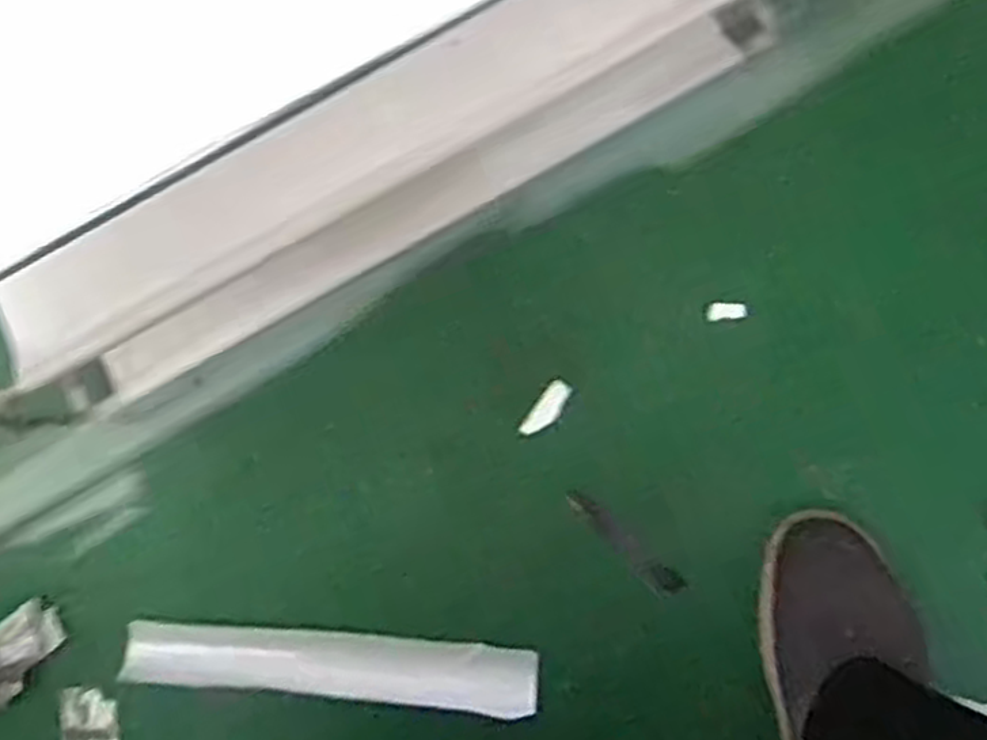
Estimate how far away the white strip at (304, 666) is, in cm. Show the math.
Edges: (125, 645), (539, 687)
Real span: about 28.9 cm
Span in the image = sqrt((539 - 125)^2 + (687 - 645)^2) = 416 px
Focal length: about 960 px
Distance from the camera = focal length * real span / span in the image = 960 * 28.9 / 416 = 66.7 cm
